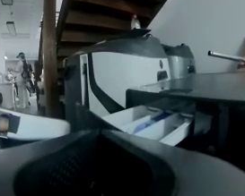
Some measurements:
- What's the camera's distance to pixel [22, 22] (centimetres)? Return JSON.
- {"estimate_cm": 274}
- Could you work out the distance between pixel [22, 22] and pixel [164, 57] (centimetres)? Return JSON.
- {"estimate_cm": 404}
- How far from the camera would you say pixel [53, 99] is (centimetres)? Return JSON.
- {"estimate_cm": 147}
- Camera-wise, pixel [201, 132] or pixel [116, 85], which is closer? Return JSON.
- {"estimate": "pixel [201, 132]"}
